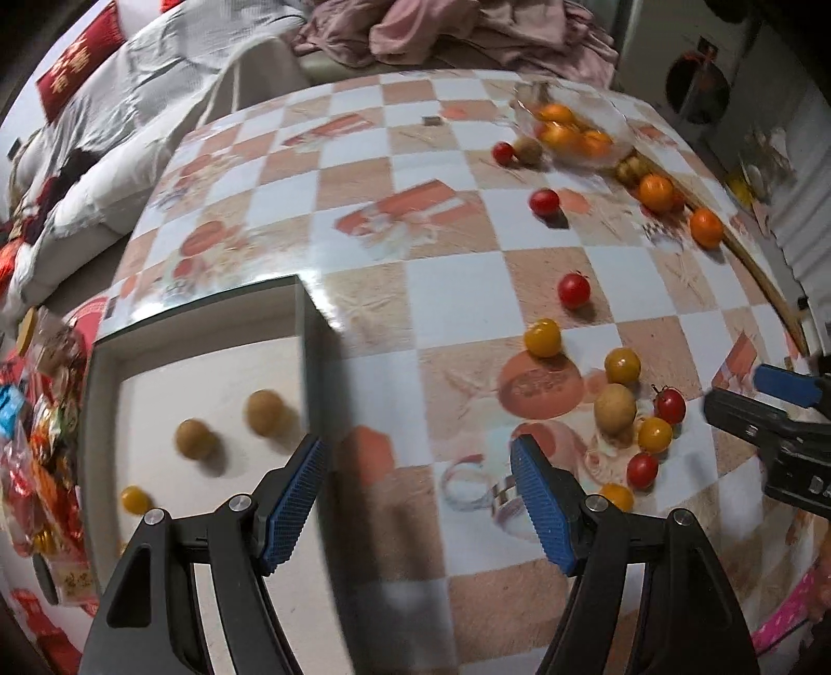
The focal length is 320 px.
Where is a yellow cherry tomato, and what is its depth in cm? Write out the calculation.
Pixel: (544, 340)
Edges: (543, 318), (543, 358)
Span in the image = 358 - 318 = 40 px
Actual span ≈ 2.2 cm
Distance from the camera = focal length × actual span / span in the image = 320 × 2.2 / 40 = 17.6 cm
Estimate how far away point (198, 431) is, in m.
0.144
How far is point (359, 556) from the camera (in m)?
0.142
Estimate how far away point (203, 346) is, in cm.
18.7
